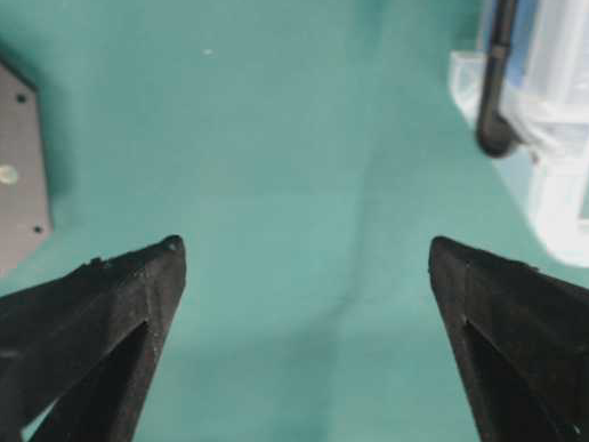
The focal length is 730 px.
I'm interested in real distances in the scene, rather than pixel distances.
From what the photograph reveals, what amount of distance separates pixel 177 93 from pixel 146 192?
6.5 centimetres

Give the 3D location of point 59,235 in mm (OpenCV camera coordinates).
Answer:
(-143, 9, 442)

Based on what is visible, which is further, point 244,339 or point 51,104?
point 244,339

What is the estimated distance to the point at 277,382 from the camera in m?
0.510

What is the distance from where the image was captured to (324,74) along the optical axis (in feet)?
1.336

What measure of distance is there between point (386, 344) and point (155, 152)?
0.678 ft

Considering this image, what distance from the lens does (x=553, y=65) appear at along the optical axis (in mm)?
246

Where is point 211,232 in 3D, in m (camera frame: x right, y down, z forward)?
(-0.051, 0.007, 0.449)

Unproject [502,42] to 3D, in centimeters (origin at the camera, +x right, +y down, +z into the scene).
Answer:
(8.9, -7.6, 30.9)

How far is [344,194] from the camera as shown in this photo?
17.47 inches

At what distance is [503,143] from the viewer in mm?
323

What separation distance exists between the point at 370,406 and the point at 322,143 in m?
0.209

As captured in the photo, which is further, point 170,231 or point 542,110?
point 170,231

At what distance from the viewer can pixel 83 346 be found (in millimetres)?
115

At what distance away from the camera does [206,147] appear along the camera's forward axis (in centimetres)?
42.3

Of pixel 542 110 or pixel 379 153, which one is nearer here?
pixel 542 110

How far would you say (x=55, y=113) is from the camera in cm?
40.6

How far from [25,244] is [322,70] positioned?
20.2cm

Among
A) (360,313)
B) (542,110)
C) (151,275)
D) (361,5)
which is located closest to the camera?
(151,275)

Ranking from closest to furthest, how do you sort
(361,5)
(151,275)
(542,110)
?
(151,275)
(542,110)
(361,5)

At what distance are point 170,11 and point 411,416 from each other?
332 mm

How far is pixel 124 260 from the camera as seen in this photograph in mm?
144

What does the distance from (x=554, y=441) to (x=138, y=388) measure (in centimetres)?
7.6
